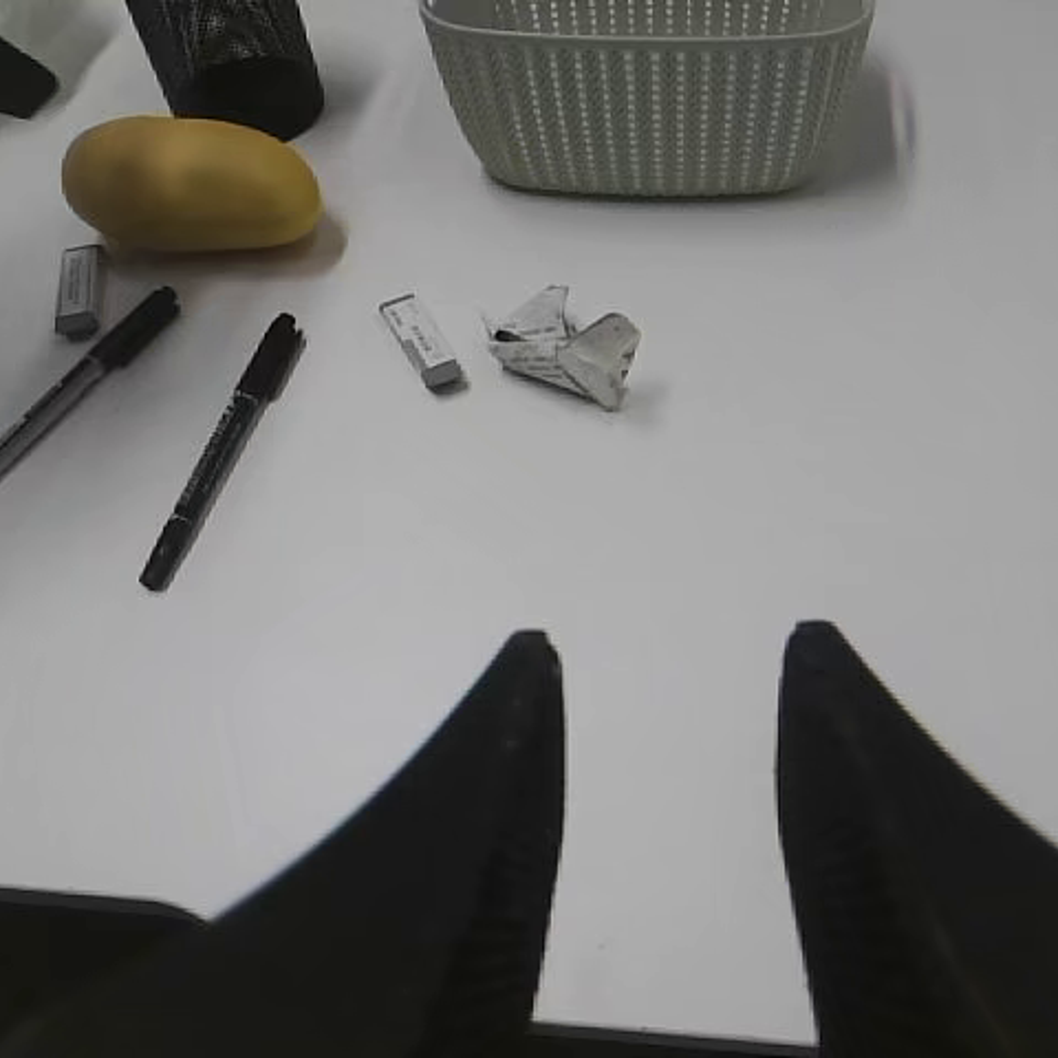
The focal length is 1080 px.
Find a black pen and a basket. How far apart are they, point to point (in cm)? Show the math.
Black pen: at (258, 386), depth: about 44.8 cm
Basket: at (583, 98), depth: about 48.1 cm
Gap in the image plane: about 18.5 cm
Depth gap = 48.1 - 44.8 = 3.3 cm
Total distance = sqrt(gap in the image plane^2 + depth gap^2) = sqrt(18.5^2 + 3.3^2) = 18.8 cm
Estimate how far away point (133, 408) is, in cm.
45.0
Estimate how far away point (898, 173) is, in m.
0.548
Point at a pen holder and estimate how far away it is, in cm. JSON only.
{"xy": [230, 60], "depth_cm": 53.5}
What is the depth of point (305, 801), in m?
0.349
